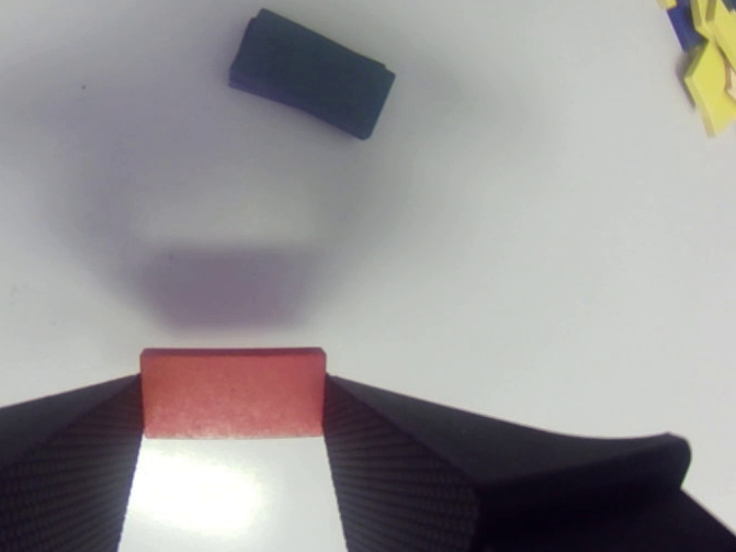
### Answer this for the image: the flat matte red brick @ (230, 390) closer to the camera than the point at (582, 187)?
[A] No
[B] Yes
B

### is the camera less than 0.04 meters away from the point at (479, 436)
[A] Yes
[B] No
B

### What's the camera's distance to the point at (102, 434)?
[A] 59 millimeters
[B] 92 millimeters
B

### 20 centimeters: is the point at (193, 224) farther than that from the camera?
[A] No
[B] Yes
A

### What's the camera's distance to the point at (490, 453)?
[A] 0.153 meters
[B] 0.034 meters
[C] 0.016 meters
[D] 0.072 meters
D

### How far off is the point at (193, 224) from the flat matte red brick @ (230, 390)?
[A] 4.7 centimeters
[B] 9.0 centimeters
A

